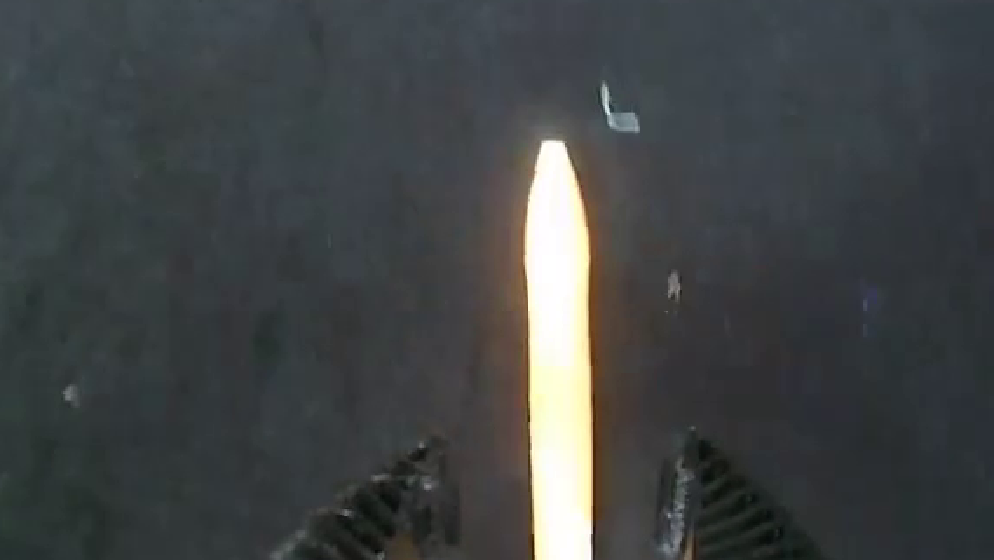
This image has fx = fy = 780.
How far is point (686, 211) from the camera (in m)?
0.137
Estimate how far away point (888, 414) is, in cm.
14.8
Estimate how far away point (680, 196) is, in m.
0.137
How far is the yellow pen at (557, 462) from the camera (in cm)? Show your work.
True span ≈ 1.1 cm
Opposite edges: (530, 463), (591, 461)
Apparent span = √((591 - 530)² + (463 - 461)²) = 61 px
Distance = focal length · true span / apparent span = 780 · 1.1 / 61 = 14.1 cm
